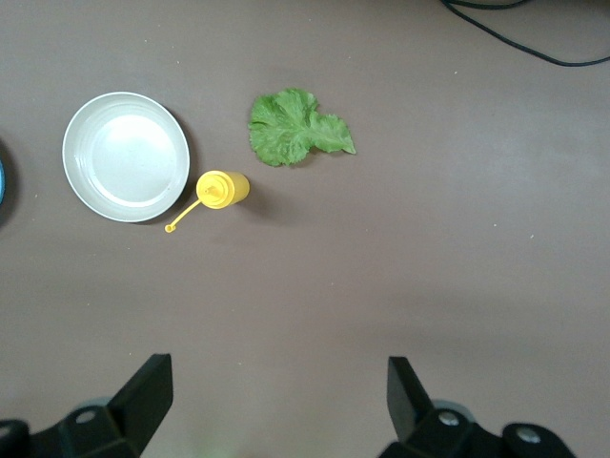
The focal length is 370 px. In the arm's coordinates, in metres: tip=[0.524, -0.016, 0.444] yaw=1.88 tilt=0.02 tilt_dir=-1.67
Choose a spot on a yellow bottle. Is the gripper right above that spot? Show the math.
Yellow bottle: at (221, 190)
Where the gripper would land: (303, 237)
Gap right in the image ~ -0.096 m
Gap up in the image ~ 0.079 m
Image right, in the arm's axes = (cos(yaw), sin(yaw)) = (cos(1.88), sin(1.88)) = (-0.304, 0.953)
Image up, in the arm's axes = (-sin(yaw), cos(yaw)) = (-0.953, -0.304)
Move = gap right * image right + gap up * image up = -0.096 * (-0.304, 0.953) + 0.079 * (-0.953, -0.304) = (-0.046, -0.116) m
Target = tip + move = (0.524, -0.016) + (-0.046, -0.116) = (0.478, -0.132) m
Length of the move = sqrt((-0.046)**2 + (-0.116)**2) = 0.125 m
Lined up (within 0.02 m)? 0.125 >= 0.02, so no
